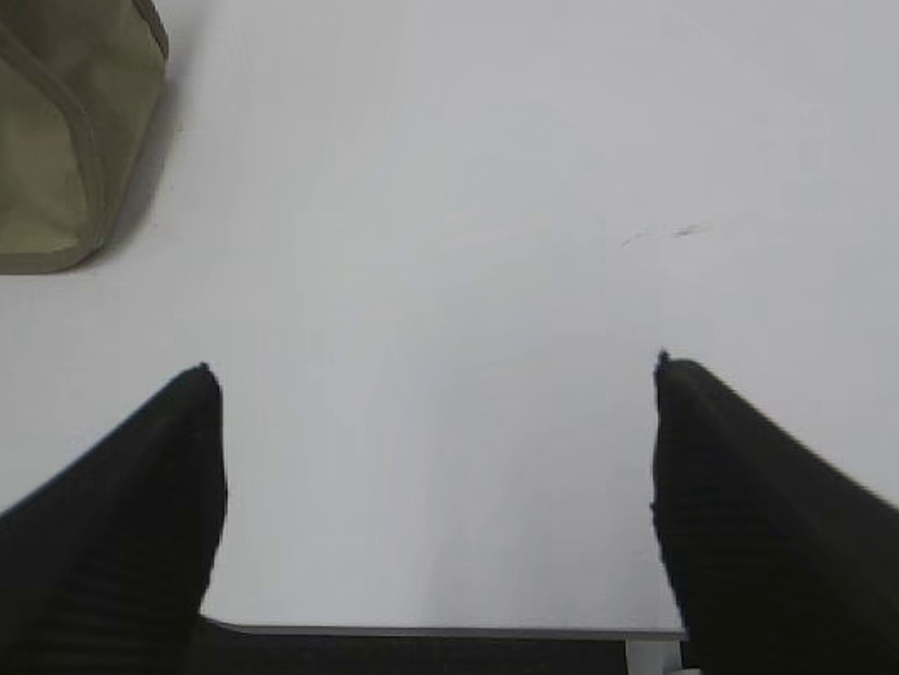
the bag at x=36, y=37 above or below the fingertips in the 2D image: Above
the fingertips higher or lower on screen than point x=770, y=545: Higher
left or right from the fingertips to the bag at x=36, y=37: Left
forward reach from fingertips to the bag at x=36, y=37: 0.264 m
